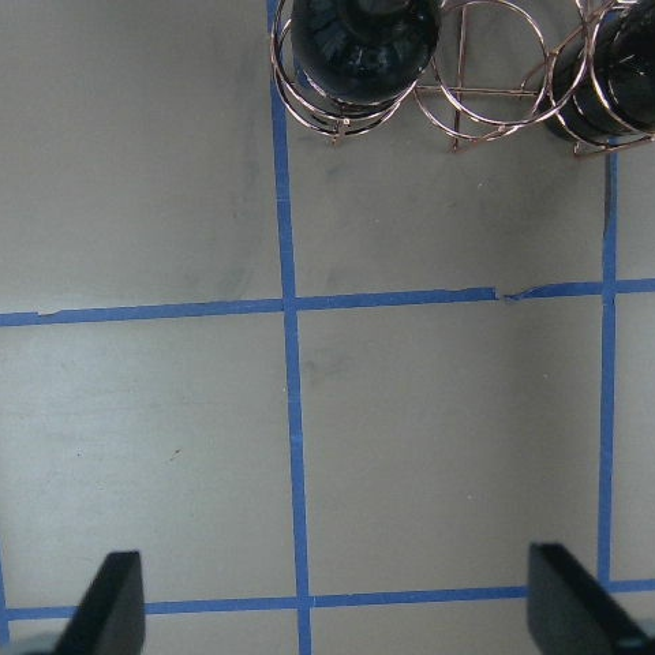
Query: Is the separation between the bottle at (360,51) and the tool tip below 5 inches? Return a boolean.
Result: false
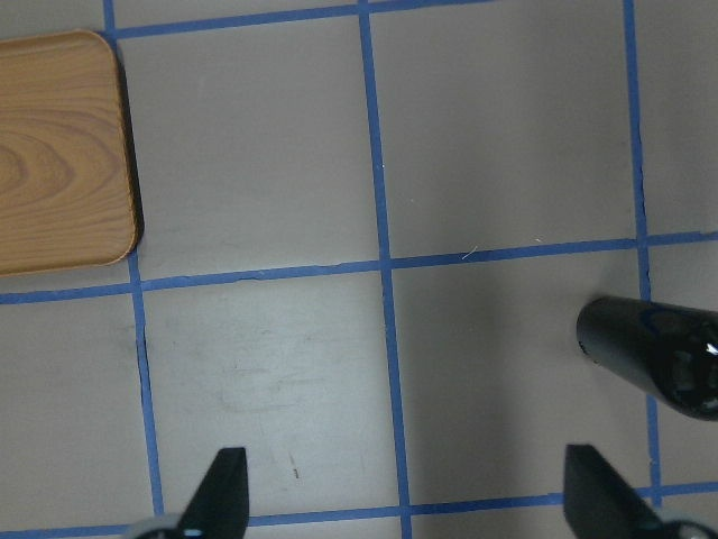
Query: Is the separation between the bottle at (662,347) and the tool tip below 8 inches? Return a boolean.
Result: false
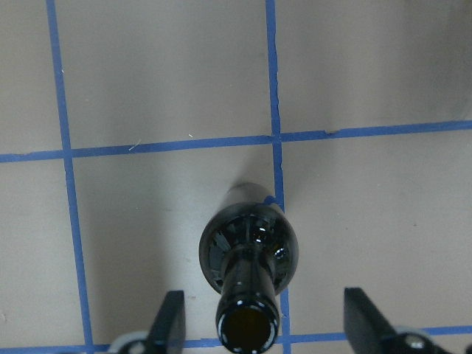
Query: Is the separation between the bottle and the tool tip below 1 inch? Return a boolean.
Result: false
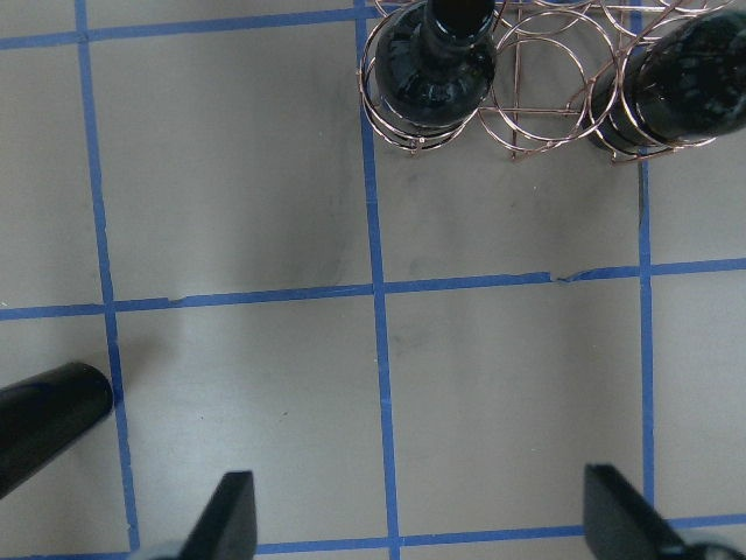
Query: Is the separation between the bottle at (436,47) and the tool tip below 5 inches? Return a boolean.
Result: false
